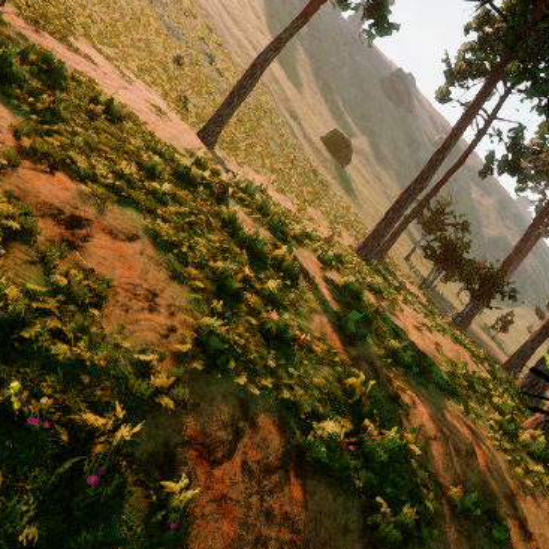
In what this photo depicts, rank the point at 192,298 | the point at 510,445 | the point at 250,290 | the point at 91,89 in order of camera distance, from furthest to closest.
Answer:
the point at 91,89, the point at 510,445, the point at 250,290, the point at 192,298

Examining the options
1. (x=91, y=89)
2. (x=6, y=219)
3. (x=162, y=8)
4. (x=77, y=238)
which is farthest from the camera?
(x=162, y=8)

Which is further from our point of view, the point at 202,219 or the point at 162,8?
the point at 162,8

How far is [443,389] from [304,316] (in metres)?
3.98

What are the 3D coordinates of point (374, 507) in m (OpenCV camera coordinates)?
(1.35, 3.09, 6.41)

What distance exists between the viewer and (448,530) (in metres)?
6.97

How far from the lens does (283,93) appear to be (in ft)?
148

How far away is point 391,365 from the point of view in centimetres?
965

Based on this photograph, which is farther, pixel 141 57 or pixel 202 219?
pixel 141 57

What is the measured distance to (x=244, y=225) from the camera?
1081 centimetres

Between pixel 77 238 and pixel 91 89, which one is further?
pixel 91 89

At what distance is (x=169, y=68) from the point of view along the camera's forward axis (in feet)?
81.6

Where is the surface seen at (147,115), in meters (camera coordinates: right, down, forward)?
(-3.55, -4.50, 13.61)

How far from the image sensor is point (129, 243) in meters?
6.62

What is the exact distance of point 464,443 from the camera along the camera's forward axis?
29.1 feet

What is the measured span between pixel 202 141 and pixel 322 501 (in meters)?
15.8

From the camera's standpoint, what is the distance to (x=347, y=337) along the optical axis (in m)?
9.36

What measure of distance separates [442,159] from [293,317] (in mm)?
17953

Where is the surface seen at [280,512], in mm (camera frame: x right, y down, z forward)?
(83, 2637, 5423)

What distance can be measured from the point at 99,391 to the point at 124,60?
19.1 m

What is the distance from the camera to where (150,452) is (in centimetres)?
471

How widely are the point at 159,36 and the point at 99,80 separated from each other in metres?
15.8

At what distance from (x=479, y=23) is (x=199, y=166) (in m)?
20.7
